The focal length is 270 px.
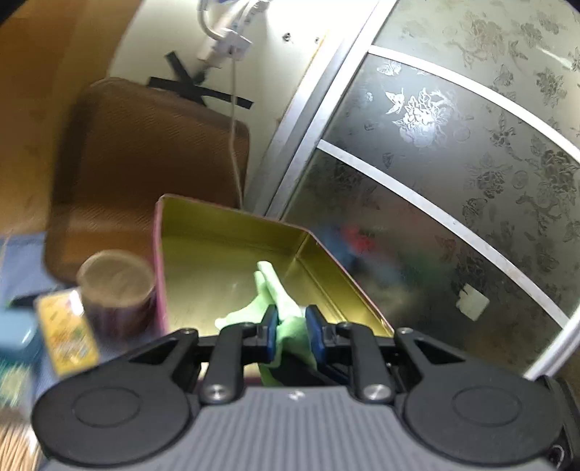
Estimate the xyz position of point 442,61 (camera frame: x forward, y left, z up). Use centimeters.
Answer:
(40.8, -30.9, 39.9)

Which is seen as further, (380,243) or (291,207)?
(291,207)

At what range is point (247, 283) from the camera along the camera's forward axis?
425mm

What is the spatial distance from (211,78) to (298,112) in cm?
23.0

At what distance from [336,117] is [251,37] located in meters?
0.268

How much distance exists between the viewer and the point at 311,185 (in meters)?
0.624

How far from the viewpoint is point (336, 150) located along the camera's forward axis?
578 millimetres

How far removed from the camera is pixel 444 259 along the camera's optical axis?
0.460 meters

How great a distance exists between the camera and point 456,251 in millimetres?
445

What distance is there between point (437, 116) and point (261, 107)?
0.371 meters

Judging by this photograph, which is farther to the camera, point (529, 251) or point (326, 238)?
point (326, 238)

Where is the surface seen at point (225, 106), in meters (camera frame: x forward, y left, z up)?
(0.465, 0.142, 0.280)

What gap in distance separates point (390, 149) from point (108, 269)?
1.722 ft

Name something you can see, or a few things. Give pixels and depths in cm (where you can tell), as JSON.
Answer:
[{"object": "patterned glass door", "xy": [453, 163]}, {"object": "open gold-lined tin", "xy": [232, 254], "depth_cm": 47.2}]

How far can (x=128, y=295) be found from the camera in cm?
22.1

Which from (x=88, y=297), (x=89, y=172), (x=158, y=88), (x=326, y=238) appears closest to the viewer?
(x=88, y=297)

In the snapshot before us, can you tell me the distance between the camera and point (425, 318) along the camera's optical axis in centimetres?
48.7

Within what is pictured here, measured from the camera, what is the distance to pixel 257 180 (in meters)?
0.649
